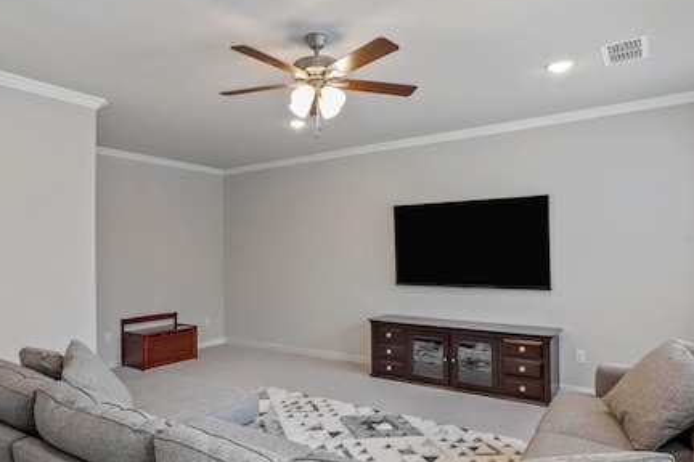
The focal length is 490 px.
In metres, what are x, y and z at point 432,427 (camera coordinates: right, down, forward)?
(0.63, 1.47, 3.65)

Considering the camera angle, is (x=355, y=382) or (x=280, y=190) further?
(x=280, y=190)

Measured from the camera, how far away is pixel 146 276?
588 centimetres

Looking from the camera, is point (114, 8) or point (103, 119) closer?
point (114, 8)

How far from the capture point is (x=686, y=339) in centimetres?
418

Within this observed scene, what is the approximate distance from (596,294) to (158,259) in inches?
192

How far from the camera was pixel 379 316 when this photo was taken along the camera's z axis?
214 inches

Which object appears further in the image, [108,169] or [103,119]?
[108,169]

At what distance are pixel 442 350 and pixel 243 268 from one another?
3204 millimetres

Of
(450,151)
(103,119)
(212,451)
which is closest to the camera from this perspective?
(212,451)

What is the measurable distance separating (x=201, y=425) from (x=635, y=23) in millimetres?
3085

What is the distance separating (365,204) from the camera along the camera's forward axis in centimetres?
577

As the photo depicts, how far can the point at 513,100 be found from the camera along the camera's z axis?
4.15 metres

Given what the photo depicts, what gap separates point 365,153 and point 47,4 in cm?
385

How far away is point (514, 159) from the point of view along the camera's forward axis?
491cm

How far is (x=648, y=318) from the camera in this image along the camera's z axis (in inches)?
171

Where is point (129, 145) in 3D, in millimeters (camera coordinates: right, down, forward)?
(-2440, -956, 5274)

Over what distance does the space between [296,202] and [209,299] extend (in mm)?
1900

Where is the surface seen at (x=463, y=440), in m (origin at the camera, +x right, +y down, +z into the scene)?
(0.80, 1.46, 3.43)

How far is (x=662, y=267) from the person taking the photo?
4286mm

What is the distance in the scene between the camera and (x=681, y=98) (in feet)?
13.7

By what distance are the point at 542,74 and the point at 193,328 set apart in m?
4.59

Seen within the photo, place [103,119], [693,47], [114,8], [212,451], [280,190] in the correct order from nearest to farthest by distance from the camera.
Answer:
[212,451] < [114,8] < [693,47] < [103,119] < [280,190]
